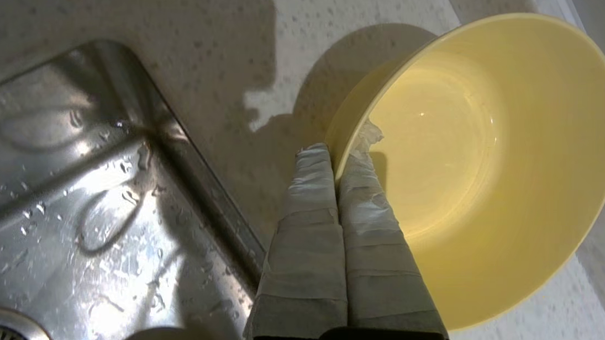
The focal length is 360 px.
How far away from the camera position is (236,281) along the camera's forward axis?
1.206 feet

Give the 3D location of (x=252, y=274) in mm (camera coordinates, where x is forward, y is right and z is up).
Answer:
(367, -53, -108)

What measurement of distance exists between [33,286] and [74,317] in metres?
0.046

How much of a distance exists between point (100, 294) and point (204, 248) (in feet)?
0.342

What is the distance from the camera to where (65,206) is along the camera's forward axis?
324 millimetres

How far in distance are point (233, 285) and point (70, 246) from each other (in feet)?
0.520

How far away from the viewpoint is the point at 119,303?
33.6 centimetres

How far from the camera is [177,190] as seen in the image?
0.354 m

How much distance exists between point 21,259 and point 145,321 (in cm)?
12.4

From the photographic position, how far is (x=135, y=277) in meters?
0.340

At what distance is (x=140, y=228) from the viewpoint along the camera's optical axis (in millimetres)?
342

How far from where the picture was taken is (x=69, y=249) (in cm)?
32.5

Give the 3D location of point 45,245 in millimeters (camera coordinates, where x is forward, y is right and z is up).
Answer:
(319, -237, -70)

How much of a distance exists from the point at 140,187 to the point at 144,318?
0.129 meters

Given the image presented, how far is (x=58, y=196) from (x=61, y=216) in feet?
0.059

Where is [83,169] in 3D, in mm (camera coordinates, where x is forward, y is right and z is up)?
(327, -205, 1)

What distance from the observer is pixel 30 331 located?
31.4 centimetres

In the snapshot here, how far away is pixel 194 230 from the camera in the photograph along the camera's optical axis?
0.358 metres
